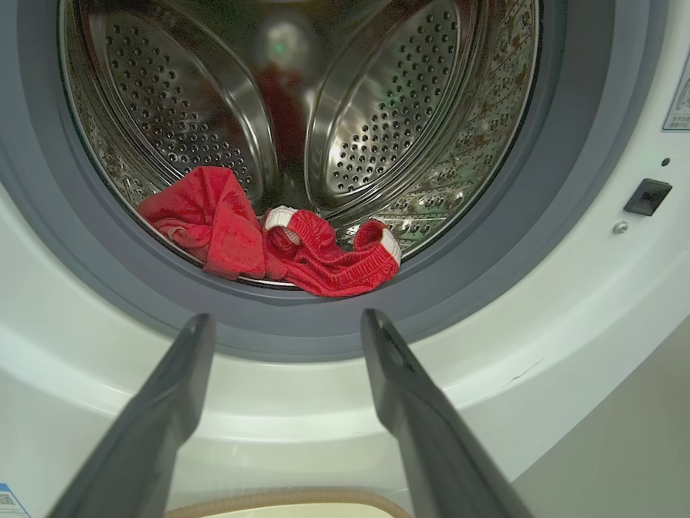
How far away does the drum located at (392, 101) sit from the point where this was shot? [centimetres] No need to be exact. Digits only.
52
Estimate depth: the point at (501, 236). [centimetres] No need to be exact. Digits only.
26
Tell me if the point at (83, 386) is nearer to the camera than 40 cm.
Yes
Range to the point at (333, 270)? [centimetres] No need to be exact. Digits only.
31
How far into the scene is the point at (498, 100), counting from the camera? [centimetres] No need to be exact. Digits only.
46
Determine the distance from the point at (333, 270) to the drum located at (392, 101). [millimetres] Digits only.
316
